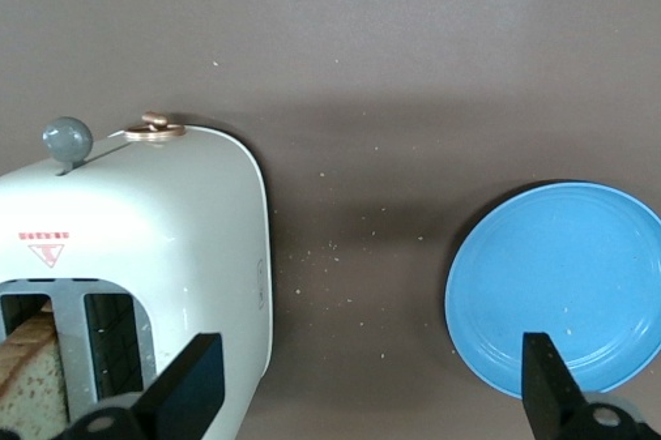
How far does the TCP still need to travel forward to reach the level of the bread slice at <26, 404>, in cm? About 7.5 cm along the axis.
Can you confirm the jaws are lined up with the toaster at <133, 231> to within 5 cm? no
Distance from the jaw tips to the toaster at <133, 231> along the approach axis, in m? About 0.089 m, forward only.
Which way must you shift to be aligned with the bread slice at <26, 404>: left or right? Left for the bread slice at <26, 404>.
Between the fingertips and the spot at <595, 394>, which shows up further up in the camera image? The fingertips are further up in the camera image.
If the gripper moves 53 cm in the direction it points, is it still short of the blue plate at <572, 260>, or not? no
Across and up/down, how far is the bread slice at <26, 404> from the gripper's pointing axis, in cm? Go 17.5 cm to the left and 6.8 cm down.
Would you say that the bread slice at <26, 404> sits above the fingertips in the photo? No.
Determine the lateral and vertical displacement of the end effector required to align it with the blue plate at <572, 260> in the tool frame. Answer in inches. To line the gripper up with the blue plate at <572, 260> in its own frame, it should move 5.9 in to the right and 2.1 in down.
